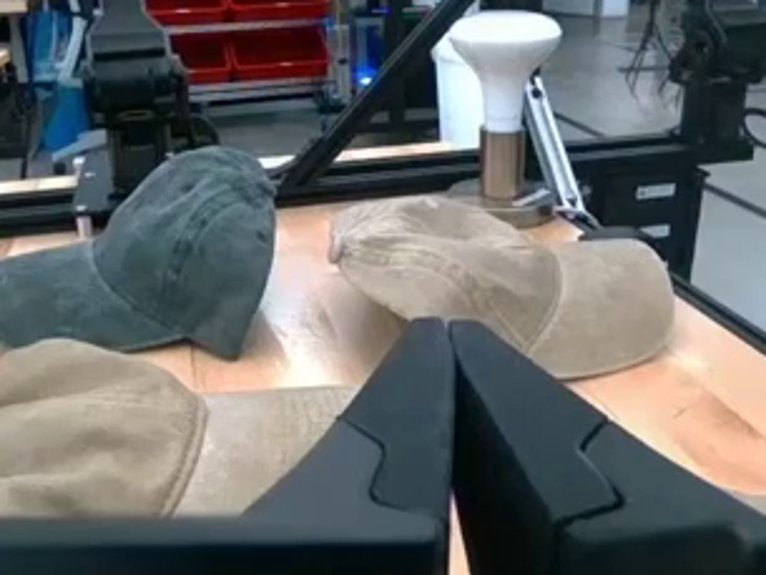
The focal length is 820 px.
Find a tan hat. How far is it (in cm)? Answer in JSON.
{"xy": [568, 300], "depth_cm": 48.6}
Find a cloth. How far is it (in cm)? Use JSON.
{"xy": [134, 290], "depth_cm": 51.3}
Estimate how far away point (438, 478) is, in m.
0.065
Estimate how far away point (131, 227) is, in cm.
51.9
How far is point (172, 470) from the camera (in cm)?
34.1
